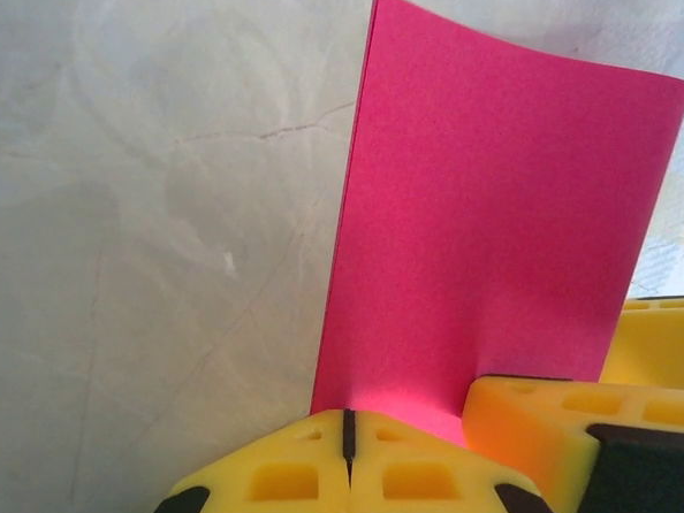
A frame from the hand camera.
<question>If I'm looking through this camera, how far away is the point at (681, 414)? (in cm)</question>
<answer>7.5</answer>
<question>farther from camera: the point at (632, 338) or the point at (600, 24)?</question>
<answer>point at (632, 338)</answer>
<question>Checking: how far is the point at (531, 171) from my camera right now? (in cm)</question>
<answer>9.9</answer>
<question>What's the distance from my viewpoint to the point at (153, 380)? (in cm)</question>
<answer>6.2</answer>
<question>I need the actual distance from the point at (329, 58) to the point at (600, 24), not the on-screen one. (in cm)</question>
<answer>8.5</answer>
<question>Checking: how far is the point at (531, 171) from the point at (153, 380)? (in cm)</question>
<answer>8.5</answer>
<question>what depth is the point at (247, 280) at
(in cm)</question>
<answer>6.7</answer>
